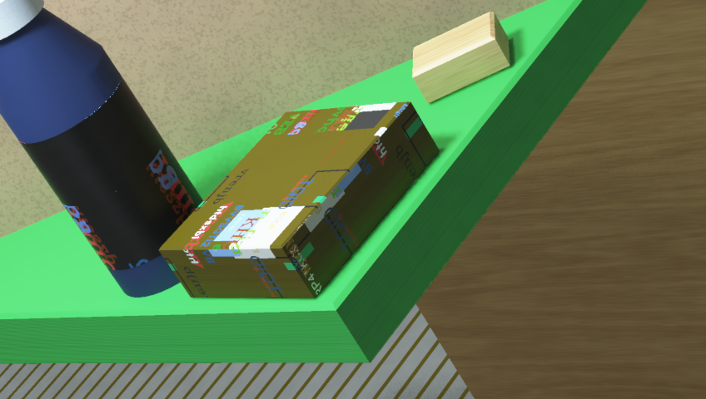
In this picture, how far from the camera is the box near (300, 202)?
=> Around 821 mm
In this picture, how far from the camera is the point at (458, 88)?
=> Around 894 mm
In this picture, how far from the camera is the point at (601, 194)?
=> Around 1733 mm
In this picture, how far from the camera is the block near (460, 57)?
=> Around 887 mm
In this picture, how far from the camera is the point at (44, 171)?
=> Around 865 mm
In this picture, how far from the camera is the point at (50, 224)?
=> Around 1002 mm
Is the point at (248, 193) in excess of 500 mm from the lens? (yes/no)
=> Yes
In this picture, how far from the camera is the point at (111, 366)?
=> Around 2730 mm
